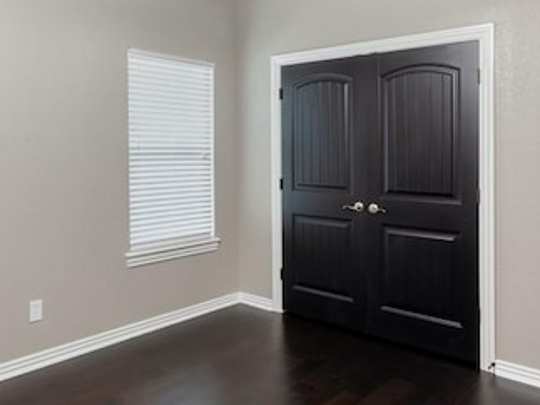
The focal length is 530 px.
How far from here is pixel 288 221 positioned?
175 inches

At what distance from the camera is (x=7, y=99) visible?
303cm

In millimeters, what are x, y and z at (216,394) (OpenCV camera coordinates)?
(-313, 1067, 3083)

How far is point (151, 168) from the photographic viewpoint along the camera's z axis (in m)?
3.97

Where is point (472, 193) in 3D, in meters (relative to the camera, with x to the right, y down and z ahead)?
(1.27, -0.07, 3.48)

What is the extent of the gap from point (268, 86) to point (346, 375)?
7.68 feet

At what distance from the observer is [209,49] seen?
4.35m

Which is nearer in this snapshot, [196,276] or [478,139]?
[478,139]

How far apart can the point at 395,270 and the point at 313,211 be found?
2.57 feet

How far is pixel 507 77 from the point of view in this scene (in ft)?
10.8

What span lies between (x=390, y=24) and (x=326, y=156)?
1.08 m

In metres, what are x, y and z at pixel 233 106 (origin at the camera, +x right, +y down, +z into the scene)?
(-0.34, -0.86, 4.61)

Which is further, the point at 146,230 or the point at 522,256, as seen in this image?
the point at 146,230

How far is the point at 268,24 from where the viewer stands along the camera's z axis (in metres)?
4.39

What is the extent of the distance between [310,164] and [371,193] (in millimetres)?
588

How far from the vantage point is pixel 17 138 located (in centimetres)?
309

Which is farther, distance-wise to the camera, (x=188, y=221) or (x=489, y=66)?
(x=188, y=221)

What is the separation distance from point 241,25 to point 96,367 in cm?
298

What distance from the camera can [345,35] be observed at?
395 cm

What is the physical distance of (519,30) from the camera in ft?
10.6

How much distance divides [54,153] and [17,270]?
0.76 m
